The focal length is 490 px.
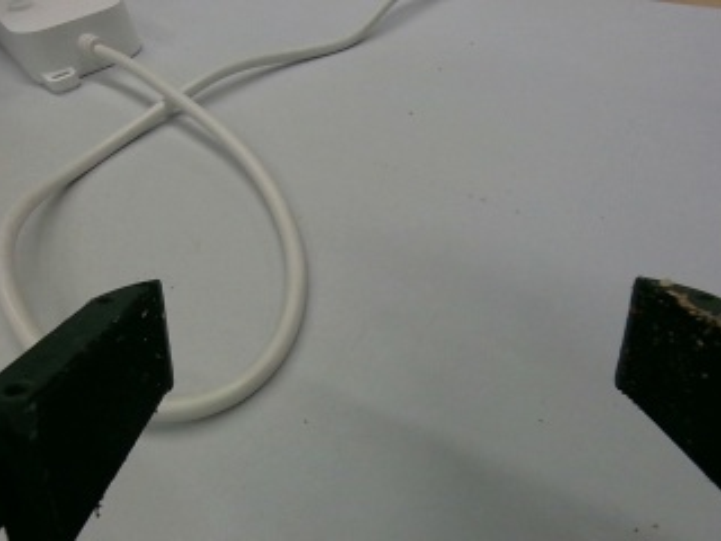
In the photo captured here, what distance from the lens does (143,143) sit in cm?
24.1

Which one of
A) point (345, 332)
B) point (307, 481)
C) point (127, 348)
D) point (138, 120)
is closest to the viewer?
point (127, 348)

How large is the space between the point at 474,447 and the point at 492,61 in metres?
0.228

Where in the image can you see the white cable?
(285,237)

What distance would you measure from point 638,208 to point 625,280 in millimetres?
43

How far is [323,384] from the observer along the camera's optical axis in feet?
0.502

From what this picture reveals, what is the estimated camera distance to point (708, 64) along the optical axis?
10.90 inches

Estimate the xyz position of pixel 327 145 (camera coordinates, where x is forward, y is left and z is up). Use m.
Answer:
(0.235, 0.016, 0.060)

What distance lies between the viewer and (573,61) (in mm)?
283

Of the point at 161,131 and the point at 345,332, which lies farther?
the point at 161,131

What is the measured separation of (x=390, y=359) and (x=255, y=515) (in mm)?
60

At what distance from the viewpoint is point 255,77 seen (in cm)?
28.0

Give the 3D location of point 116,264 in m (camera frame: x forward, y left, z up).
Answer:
(0.187, 0.095, 0.002)

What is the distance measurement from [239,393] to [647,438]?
118 millimetres

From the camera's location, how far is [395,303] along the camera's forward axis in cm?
17.3

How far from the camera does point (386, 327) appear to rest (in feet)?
0.546

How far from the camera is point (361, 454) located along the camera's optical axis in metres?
0.138

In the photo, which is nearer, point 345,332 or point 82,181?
point 345,332
